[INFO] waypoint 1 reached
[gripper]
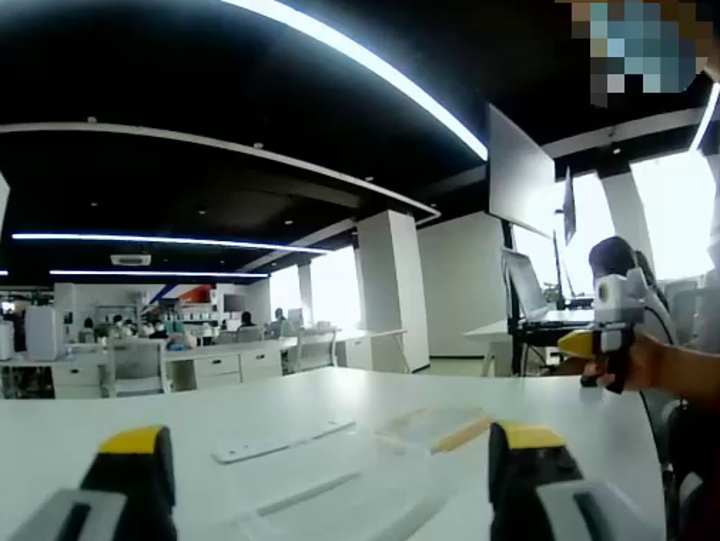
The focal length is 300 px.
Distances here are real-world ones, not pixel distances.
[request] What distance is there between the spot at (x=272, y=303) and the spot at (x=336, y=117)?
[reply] approx. 4.77 metres
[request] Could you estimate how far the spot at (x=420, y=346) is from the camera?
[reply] approx. 4.97 metres
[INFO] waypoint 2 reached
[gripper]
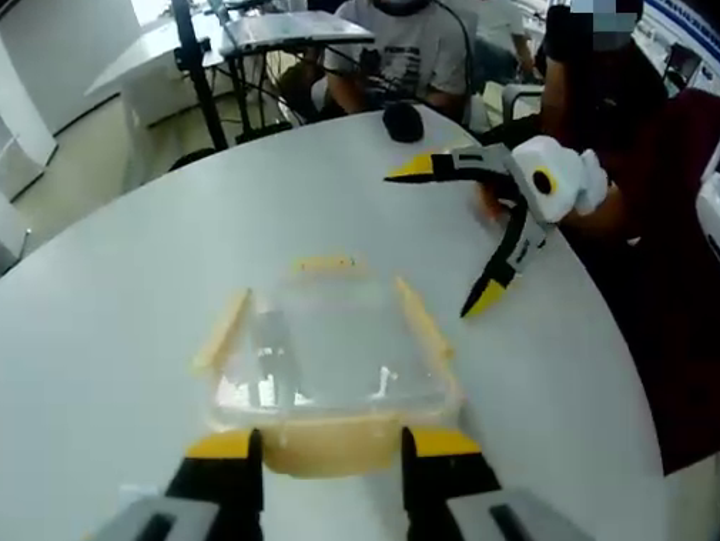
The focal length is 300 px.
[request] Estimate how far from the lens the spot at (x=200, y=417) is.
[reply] approx. 0.23 metres
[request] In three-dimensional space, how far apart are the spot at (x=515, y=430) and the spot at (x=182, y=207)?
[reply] approx. 0.49 metres
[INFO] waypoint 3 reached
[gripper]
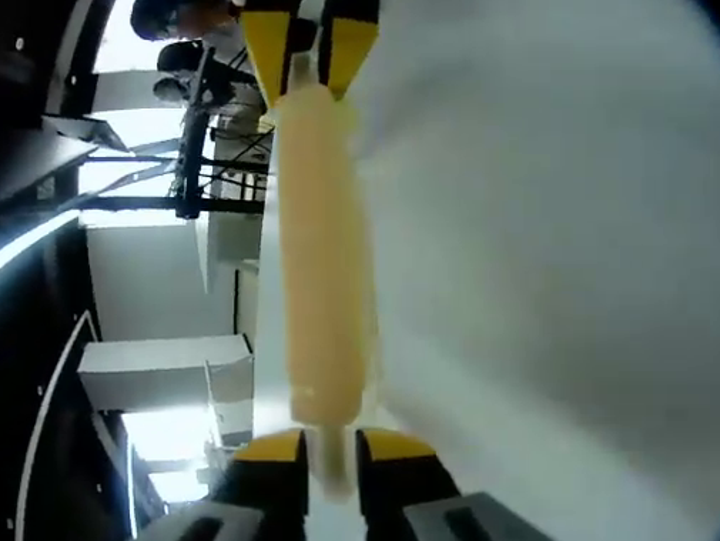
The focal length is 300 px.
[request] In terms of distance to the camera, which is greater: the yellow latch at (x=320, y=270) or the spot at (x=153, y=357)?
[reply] the spot at (x=153, y=357)
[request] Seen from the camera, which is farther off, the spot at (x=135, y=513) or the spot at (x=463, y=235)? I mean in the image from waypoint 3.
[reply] the spot at (x=135, y=513)
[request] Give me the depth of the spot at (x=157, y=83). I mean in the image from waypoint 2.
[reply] approx. 1.70 metres
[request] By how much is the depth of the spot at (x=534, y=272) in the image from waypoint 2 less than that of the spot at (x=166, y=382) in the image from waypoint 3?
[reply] 3.06 metres
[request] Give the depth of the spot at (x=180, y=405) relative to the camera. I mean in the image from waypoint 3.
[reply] approx. 3.63 metres
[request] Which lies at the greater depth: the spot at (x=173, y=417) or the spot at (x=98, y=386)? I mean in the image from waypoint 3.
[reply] the spot at (x=173, y=417)
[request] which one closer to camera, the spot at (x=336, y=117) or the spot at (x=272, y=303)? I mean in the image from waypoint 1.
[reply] the spot at (x=336, y=117)
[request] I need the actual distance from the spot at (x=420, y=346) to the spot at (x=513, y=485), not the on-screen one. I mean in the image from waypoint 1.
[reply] approx. 5.15 metres
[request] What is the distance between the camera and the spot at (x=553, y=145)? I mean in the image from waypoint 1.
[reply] approx. 3.23 metres
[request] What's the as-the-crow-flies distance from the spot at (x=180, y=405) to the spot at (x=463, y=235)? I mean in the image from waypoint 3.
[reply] approx. 4.88 metres
